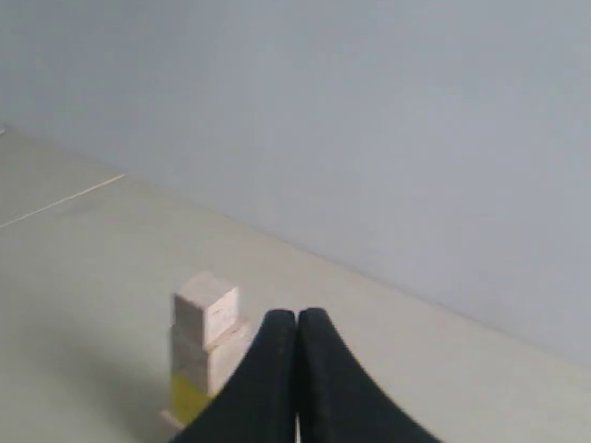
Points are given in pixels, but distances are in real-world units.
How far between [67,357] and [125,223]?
1.035 ft

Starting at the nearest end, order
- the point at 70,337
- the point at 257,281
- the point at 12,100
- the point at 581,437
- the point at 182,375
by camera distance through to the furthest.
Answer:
the point at 182,375
the point at 581,437
the point at 70,337
the point at 257,281
the point at 12,100

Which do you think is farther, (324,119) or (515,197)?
(324,119)

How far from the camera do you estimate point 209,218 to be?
0.967 m

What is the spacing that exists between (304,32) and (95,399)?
0.530 m

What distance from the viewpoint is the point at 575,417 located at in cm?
62.7

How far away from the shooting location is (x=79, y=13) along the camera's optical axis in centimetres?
93.5

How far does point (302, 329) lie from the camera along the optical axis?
105 mm

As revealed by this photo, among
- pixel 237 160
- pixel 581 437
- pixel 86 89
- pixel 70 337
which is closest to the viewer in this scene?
pixel 581 437

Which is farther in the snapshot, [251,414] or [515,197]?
[515,197]

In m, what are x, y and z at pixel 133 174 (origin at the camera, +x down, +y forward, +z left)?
(-0.098, 1.077, 0.333)

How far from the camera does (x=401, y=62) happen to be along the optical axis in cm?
64.7

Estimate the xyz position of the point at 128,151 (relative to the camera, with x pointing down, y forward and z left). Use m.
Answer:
(-0.141, 1.051, 0.336)

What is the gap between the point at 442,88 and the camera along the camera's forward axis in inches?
24.98

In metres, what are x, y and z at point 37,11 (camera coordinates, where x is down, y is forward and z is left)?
(-0.405, 0.999, 0.495)

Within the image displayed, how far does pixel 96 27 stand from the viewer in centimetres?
93.0

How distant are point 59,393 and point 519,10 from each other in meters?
0.667

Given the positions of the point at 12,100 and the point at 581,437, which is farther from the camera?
the point at 12,100

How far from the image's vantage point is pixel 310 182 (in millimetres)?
822

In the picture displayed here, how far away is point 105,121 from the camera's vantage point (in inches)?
41.12

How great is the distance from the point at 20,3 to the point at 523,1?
931mm

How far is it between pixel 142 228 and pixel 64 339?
0.271 metres

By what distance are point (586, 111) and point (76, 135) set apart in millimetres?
970
